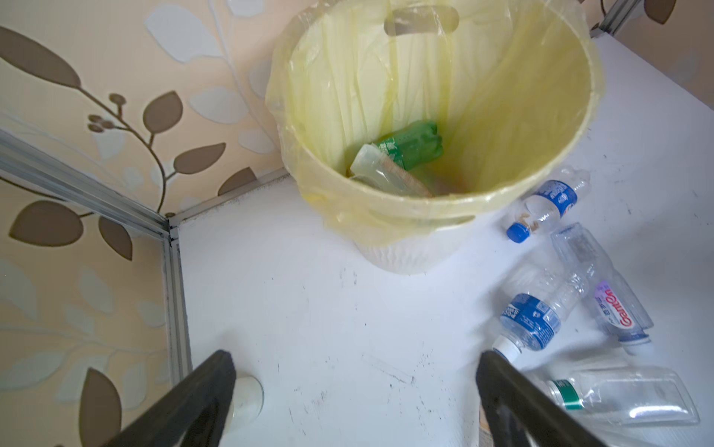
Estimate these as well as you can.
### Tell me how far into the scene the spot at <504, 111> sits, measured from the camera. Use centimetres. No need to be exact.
Roughly 31 centimetres.

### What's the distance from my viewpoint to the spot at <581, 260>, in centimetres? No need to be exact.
Somewhere near 38 centimetres.

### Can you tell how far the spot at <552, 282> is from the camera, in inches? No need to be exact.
The depth is 14 inches.

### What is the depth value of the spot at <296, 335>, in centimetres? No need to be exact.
Somewhere near 43 centimetres.

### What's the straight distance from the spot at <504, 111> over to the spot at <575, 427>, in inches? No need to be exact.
About 13 inches.

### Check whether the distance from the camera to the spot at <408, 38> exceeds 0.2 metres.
yes

